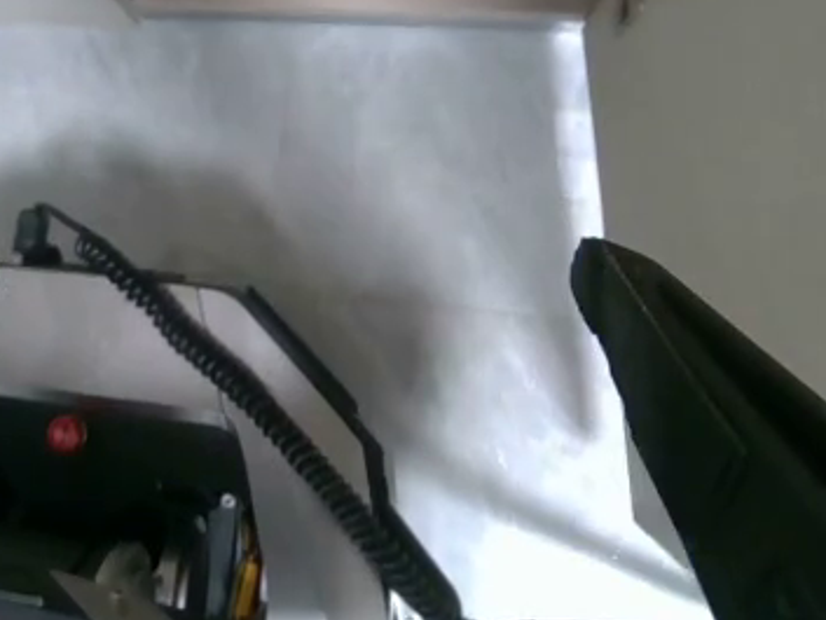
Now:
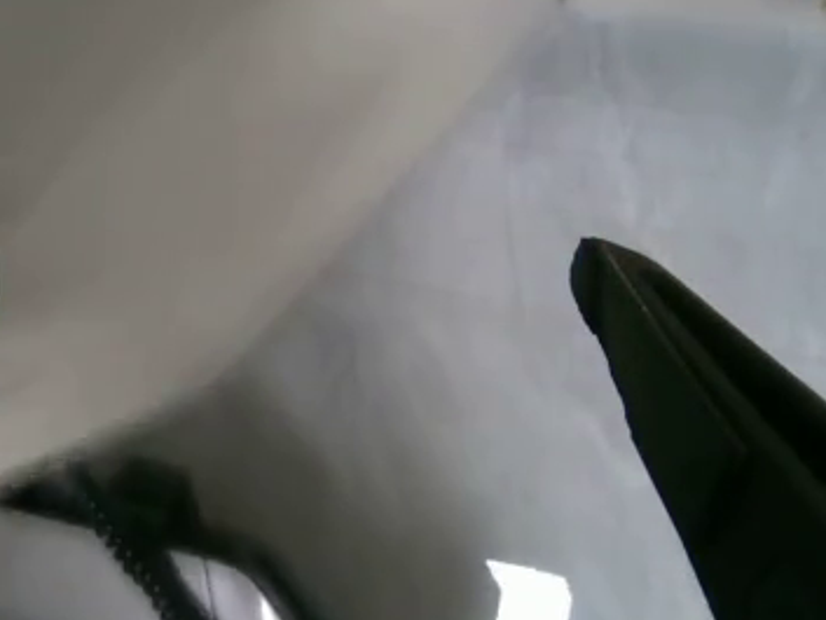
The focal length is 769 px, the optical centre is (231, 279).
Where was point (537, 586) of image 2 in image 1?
[613, 581]
